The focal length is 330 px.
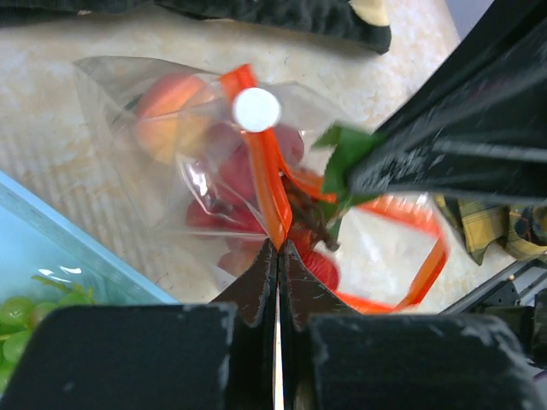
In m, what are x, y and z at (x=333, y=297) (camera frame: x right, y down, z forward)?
(0.014, 0.024, 0.086)

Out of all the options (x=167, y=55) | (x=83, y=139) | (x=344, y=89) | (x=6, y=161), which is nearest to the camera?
(x=6, y=161)

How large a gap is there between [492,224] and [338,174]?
0.424 meters

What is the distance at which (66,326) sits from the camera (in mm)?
33

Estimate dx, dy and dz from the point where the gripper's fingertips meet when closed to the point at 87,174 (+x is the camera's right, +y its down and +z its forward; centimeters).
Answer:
(-15.9, -4.5, 12.6)

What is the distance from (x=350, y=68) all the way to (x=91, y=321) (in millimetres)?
484

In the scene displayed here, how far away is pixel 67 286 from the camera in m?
0.249

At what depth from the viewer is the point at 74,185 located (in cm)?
26.9

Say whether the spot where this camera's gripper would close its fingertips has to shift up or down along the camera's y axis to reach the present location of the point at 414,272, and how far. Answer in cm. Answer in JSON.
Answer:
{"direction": "down", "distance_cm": 6.7}

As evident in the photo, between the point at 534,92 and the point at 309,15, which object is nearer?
the point at 534,92

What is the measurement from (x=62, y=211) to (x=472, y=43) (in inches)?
11.23

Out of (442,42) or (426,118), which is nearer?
(426,118)

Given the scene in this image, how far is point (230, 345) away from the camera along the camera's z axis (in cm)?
3.5

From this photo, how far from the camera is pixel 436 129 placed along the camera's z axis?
117 mm

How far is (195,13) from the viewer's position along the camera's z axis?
1.002 feet

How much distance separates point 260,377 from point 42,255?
0.831 feet

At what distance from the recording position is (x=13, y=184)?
0.591ft

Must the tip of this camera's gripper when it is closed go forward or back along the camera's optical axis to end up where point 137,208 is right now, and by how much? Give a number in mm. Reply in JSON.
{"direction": "forward", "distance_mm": 135}

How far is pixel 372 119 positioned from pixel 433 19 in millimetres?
300

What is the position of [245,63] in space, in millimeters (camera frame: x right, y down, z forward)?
(-36, -160, 376)

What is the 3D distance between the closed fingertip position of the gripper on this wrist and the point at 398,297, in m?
0.305

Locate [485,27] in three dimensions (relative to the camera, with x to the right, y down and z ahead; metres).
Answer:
(0.071, -0.061, 0.114)

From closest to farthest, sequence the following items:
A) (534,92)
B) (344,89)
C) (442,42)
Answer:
(534,92) → (344,89) → (442,42)

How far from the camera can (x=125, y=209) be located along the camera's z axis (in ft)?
0.927

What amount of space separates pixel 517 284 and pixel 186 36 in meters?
0.587

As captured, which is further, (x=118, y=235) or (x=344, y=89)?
(x=344, y=89)

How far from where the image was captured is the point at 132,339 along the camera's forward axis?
3.2cm
